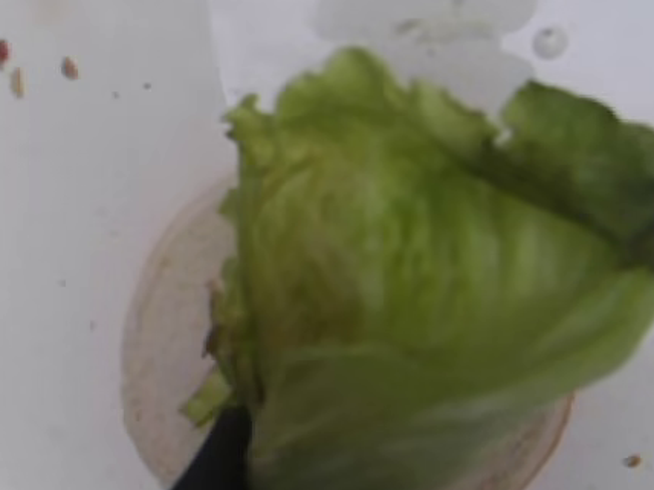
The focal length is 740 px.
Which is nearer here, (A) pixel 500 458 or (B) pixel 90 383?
(A) pixel 500 458

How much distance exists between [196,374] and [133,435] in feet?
0.073

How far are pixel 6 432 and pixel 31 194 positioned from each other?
0.063 meters

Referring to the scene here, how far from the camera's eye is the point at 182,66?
15.2 centimetres

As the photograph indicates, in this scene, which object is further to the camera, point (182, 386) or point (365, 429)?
point (182, 386)

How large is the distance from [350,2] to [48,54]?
0.210ft

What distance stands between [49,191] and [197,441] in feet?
0.211

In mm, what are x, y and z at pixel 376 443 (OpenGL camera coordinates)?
(6, -23, -86)

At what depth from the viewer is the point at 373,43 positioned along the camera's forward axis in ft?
0.482

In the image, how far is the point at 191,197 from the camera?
0.524 feet

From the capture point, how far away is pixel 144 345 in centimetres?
16.0

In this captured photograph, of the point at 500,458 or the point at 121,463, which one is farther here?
the point at 121,463

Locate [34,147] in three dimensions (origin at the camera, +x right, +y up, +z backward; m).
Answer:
(-0.064, 0.021, -0.161)

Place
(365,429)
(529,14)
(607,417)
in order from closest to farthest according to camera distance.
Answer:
(365,429) → (529,14) → (607,417)

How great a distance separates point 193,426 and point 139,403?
0.013 m

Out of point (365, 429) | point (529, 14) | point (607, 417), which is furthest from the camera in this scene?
point (607, 417)

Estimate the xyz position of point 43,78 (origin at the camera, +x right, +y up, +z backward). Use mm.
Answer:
(-60, 35, -157)

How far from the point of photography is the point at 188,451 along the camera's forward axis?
0.531 ft

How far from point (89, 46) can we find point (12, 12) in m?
0.018

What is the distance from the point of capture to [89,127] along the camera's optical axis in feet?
0.520

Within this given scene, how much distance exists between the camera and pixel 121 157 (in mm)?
159

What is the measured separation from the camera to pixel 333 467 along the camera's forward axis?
3.42 inches

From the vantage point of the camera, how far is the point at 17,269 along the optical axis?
17.0 cm
